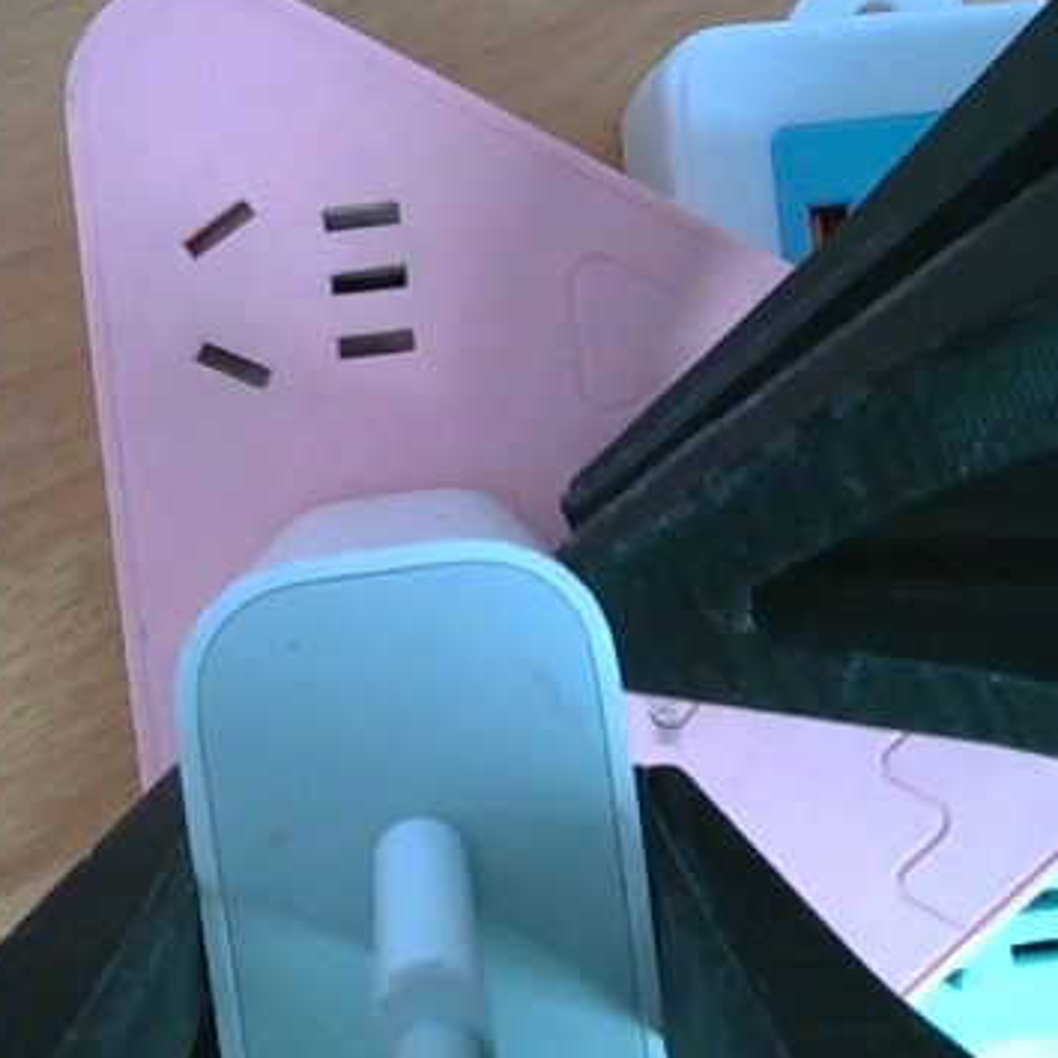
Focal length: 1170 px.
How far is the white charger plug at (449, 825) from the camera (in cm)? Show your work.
True size ~ 2.7 cm
Opposite edges: (195, 859), (637, 801)
Size in the image = sqrt((637 - 195)**2 + (859 - 801)**2) = 446 px
Depth = focal length * true size / size in the image = 1170 * 2.7 / 446 = 7.1 cm
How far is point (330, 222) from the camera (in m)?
0.114
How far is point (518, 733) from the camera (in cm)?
7.1
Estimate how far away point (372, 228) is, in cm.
11.4
